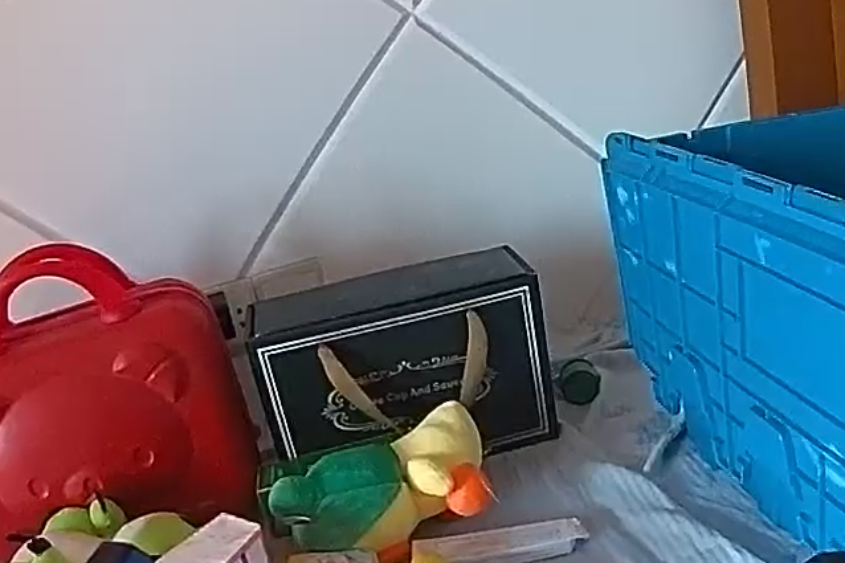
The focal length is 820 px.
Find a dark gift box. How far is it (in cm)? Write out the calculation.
Position in the image: (400, 329)
Opposite edges: (260, 398), (545, 339)
Apparent size = sqrt((545 - 260)**2 + (398 - 339)**2) = 291 px
Physical size ~ 27.8 cm
Distance from the camera = focal length * physical size / apparent size = 820 * 27.8 / 291 = 78.3 cm
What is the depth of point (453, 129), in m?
0.952
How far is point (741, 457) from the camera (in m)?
0.566
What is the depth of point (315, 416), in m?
0.761
